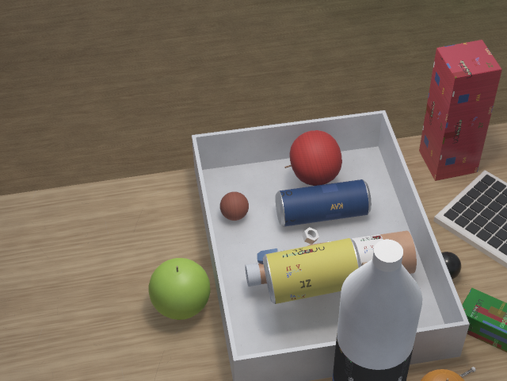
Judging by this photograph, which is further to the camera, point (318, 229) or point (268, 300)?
point (318, 229)

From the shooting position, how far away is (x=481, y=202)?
1391 millimetres

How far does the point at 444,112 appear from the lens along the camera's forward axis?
1352 mm

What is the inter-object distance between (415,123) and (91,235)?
53.36 inches

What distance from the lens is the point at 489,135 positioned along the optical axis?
151.0 centimetres

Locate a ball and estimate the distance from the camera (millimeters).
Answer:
[234,205], 1359 millimeters

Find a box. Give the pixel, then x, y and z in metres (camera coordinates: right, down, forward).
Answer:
(459, 109), at (0.293, -0.116, 1.337)

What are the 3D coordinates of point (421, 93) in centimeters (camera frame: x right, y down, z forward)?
(46.9, -27.0, 260.8)

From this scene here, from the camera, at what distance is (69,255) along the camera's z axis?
135.3 centimetres

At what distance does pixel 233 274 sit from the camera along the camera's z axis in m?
1.323

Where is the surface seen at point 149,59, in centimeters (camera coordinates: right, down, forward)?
(-30.2, -37.8, 271.7)

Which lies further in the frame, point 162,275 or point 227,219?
point 227,219

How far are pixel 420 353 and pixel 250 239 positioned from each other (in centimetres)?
30.3

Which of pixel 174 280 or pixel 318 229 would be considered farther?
pixel 318 229

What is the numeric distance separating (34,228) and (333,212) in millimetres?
441

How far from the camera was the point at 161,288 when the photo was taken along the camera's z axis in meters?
1.229

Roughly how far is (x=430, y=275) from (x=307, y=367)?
23.5cm

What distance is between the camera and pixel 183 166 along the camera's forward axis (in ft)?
7.965

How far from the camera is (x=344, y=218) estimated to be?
1.390 m
